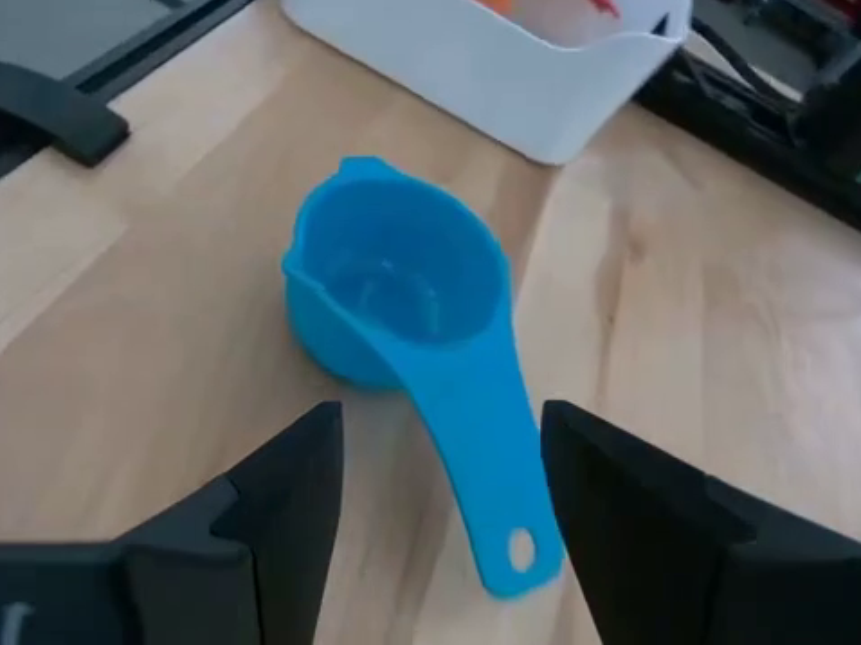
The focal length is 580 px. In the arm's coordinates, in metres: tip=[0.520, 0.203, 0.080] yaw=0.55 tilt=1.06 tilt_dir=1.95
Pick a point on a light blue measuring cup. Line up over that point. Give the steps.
Light blue measuring cup: at (400, 283)
Spot straight below the gripper: (348, 543)
Gap right in the image ≈ 0.013 m
Gap up in the image ≈ 0.090 m
Image right, in the arm's axes = (cos(yaw), sin(yaw)) = (cos(0.55), sin(0.55)) = (0.853, 0.523)
Image up, in the arm's axes = (-sin(yaw), cos(yaw)) = (-0.523, 0.853)
Move = gap right * image right + gap up * image up = 0.013 * (0.853, 0.523) + 0.090 * (-0.523, 0.853) = (-0.036, 0.084) m
Target = tip + move = (0.520, 0.203) + (-0.036, 0.084) = (0.484, 0.287) m
Distance to move = sqrt((-0.036)^2 + 0.084^2) = 0.091 m
Lined up already (within 0.02 m)? 0.091 >= 0.02, so no
